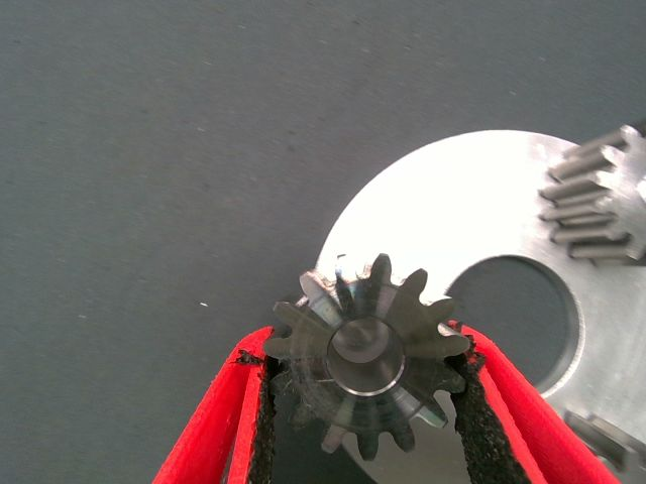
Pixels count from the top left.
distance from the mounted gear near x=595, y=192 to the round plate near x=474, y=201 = 0.03m
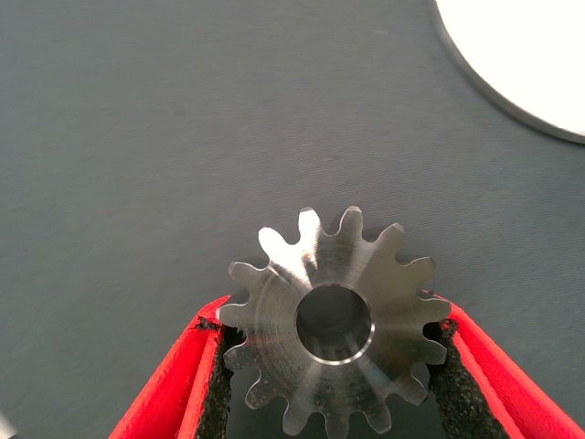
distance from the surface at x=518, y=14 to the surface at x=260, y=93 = 0.09m
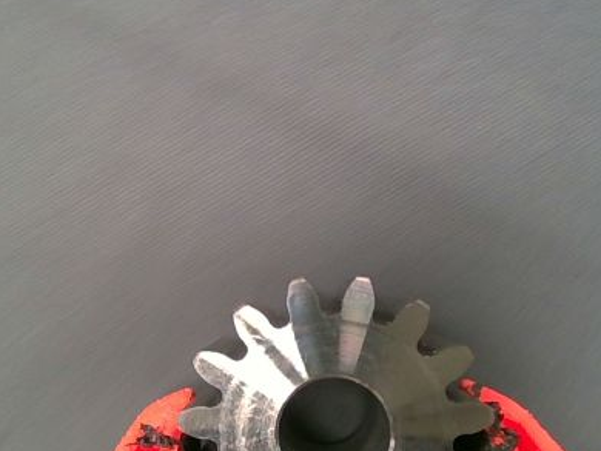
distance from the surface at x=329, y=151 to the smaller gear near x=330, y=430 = 0.05m
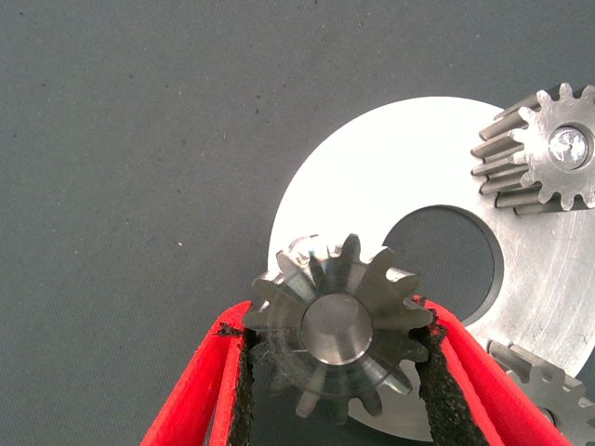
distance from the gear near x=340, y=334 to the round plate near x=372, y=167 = 0.08m
